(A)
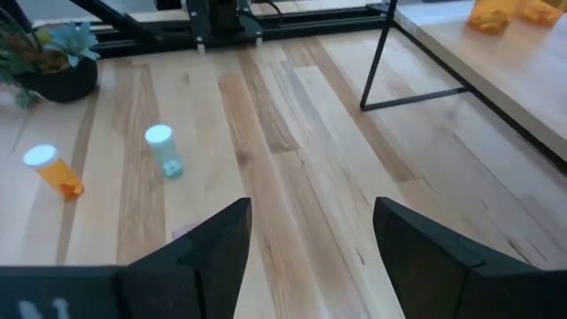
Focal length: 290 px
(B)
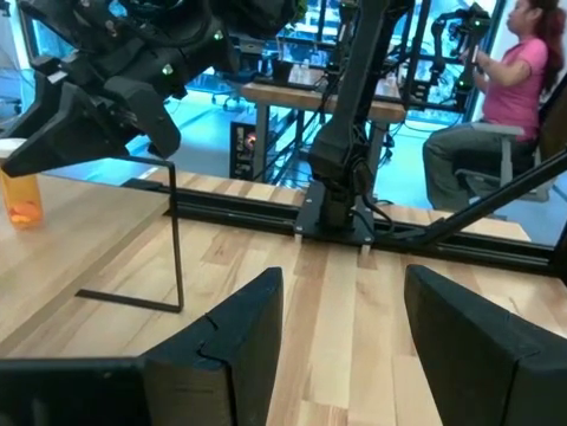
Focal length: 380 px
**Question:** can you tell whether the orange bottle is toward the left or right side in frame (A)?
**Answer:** left

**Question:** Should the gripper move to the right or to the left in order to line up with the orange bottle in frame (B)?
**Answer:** left

